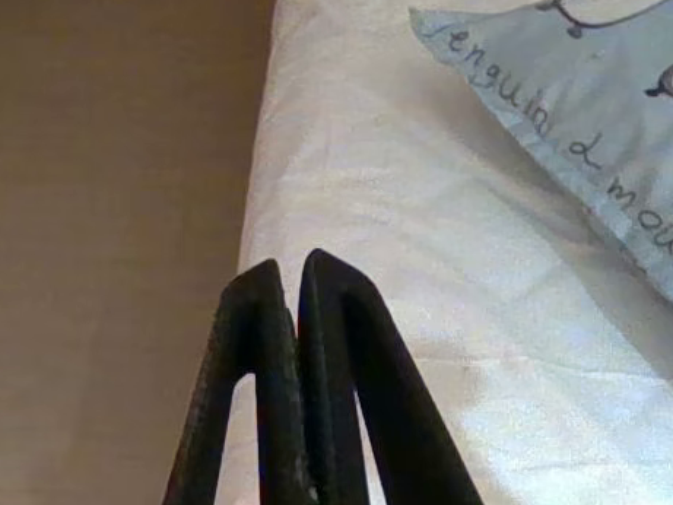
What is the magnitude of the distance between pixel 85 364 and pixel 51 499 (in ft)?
0.753

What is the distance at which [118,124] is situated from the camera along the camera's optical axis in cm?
175.6

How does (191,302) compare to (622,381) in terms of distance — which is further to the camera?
(191,302)

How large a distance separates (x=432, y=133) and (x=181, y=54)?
1270 millimetres

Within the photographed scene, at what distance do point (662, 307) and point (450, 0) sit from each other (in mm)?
437

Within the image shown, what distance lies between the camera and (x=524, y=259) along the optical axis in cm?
67.2

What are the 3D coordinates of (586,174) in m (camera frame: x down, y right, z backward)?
(-0.049, 0.160, -0.654)

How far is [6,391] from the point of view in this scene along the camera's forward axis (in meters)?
1.272

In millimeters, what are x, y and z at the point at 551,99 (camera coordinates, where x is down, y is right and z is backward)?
(-103, 143, -684)

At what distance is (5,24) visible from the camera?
201.5 centimetres

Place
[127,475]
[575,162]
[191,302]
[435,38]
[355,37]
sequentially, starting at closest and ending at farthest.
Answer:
[575,162]
[435,38]
[355,37]
[127,475]
[191,302]

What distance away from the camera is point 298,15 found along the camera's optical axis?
97.1 centimetres

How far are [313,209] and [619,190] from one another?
0.213 m

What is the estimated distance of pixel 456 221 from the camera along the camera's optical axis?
699 mm

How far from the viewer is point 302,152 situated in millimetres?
775

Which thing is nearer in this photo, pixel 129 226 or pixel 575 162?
pixel 575 162

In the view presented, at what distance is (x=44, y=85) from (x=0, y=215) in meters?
0.394

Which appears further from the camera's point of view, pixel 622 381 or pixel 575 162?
pixel 575 162

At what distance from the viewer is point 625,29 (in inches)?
26.77

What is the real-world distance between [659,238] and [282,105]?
1.186 ft

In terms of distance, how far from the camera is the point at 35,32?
1.991 m

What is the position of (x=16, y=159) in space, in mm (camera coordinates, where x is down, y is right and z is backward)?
(-167, -574, -1663)

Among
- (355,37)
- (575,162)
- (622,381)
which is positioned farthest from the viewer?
(355,37)
